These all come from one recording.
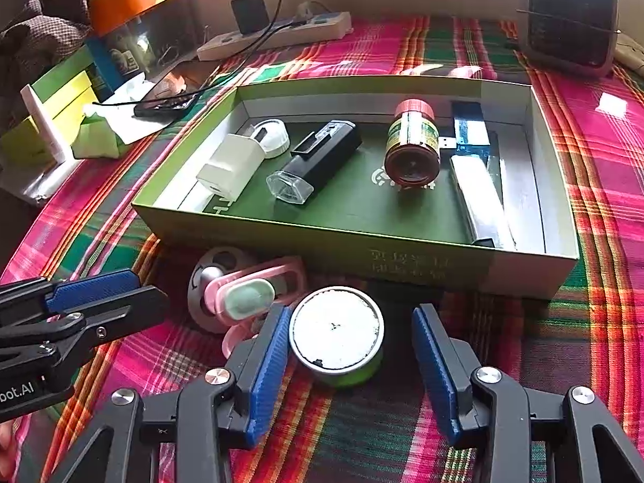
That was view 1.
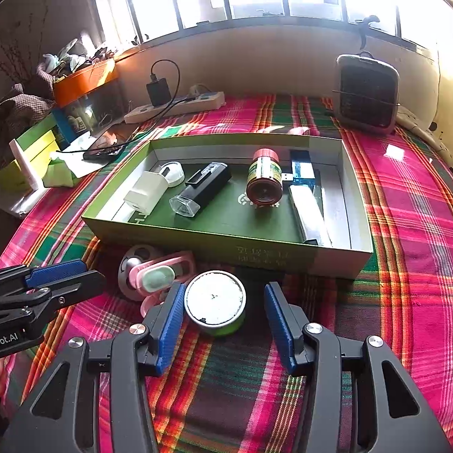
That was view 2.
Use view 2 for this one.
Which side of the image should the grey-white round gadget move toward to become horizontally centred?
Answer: right
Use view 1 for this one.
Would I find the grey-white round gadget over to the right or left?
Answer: left
